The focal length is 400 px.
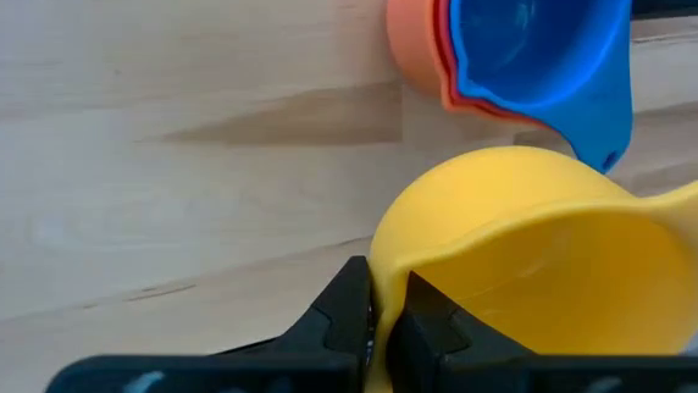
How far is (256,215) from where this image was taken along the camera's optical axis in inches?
7.83

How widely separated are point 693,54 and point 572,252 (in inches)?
9.10

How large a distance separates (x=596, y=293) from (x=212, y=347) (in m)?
0.19

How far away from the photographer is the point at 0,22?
5.63 inches

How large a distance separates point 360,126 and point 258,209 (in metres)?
0.07

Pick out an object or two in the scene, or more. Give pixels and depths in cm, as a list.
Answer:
- yellow cup (544, 259): 12.1 cm

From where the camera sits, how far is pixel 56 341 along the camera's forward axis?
0.19m

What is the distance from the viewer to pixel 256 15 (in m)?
0.17

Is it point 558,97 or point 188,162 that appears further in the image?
point 188,162

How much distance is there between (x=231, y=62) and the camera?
172mm

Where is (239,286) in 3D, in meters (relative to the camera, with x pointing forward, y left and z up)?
(0.209, 0.059, -0.048)

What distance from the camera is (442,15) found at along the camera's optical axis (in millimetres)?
137

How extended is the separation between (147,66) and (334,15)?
0.276 feet

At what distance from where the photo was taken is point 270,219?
0.20 meters

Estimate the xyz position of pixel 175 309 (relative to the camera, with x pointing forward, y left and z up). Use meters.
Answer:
(0.202, 0.091, -0.059)

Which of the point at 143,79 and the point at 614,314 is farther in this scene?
the point at 143,79

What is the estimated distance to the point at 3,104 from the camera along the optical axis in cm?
15.1

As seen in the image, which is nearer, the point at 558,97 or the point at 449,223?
the point at 449,223
